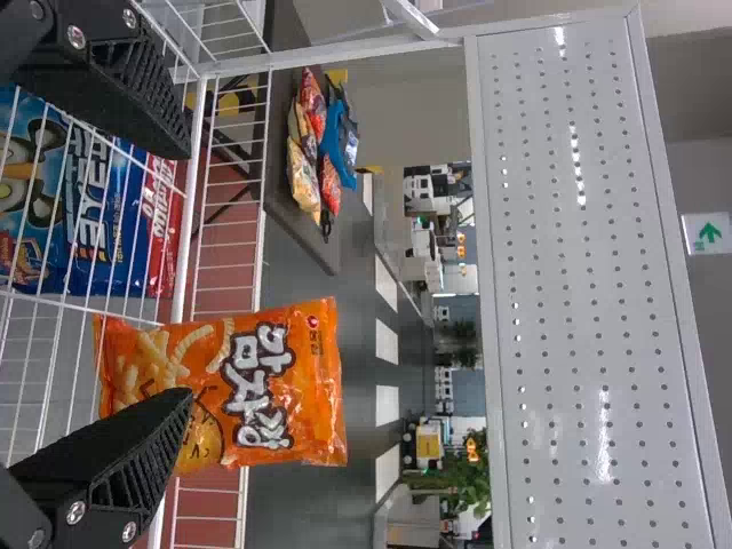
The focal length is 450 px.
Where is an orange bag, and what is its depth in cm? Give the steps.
Location: (260, 371)
Opposite edges: (102, 397), (339, 381)
Size in pixels = √((339 - 102)² + (397 - 381)²) = 238 px
Real size ≈ 21.5 cm
Distance from the camera = focal length · real size / size in pixels = 450 · 21.5 / 238 = 40.7 cm
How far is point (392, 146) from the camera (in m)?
2.395
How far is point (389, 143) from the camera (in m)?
2.363
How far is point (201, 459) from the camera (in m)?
0.399
